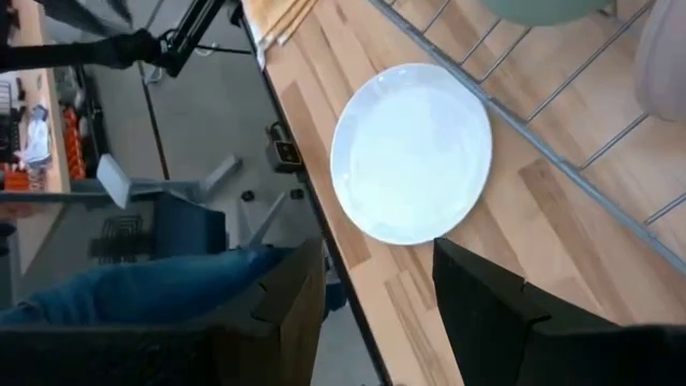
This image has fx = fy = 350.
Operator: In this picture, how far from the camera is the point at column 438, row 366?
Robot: About 429 mm
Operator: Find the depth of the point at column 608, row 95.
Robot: About 330 mm
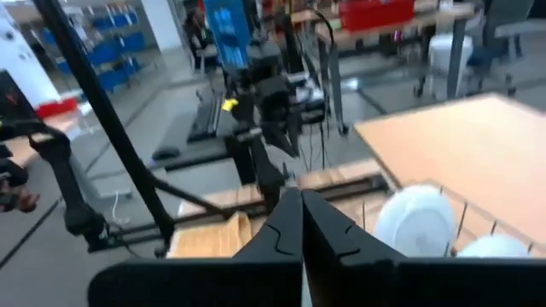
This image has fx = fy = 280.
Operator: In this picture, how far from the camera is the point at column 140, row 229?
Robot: About 950 mm
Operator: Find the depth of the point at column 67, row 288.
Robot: About 1762 mm
